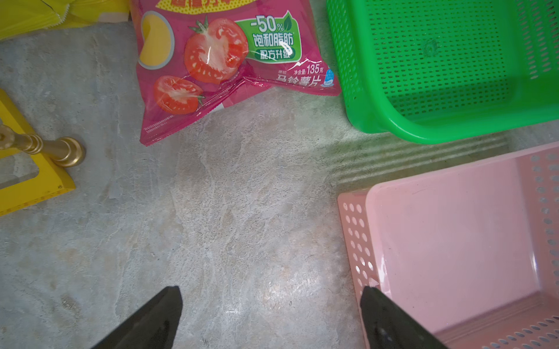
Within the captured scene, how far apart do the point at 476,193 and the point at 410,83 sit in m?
0.19

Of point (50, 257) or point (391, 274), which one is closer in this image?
point (50, 257)

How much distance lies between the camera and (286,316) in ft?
0.80

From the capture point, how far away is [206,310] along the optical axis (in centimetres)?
23.0

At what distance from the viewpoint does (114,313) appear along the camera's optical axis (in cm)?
21.6

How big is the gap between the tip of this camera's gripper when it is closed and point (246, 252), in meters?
0.15

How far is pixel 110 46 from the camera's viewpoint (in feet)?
0.75

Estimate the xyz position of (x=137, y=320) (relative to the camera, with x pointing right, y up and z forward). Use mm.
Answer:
(-48, -46, 70)

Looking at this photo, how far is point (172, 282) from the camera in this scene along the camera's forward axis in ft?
0.74

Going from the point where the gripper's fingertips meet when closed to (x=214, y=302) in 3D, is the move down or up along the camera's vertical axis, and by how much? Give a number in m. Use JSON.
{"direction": "down", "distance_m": 0.084}

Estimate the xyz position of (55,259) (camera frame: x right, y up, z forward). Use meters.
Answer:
(-0.234, -0.078, 0.210)

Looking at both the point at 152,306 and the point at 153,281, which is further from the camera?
the point at 153,281

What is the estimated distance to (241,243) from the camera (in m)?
0.24

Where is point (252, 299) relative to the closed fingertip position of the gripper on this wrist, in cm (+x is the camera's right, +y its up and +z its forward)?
(-2.4, -8.5, 14.3)

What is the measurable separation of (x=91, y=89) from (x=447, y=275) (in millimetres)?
515

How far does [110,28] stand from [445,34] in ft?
1.52

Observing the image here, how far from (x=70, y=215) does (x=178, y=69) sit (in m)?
0.20

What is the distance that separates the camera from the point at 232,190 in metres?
0.24

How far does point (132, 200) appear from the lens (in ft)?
0.73

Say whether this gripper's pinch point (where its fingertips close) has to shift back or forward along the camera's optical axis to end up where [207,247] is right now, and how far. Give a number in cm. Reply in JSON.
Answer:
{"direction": "forward", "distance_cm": 13.8}

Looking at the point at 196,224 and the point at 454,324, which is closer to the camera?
the point at 196,224

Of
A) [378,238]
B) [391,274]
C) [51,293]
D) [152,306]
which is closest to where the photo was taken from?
[152,306]

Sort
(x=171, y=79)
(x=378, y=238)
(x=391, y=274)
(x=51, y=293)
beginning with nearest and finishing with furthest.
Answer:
(x=171, y=79)
(x=378, y=238)
(x=51, y=293)
(x=391, y=274)

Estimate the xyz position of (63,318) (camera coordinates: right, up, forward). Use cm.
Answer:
(-22.5, -13.7, 20.8)

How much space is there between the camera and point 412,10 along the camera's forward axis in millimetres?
294

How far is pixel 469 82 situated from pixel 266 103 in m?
0.32

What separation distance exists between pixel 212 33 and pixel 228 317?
0.897 feet
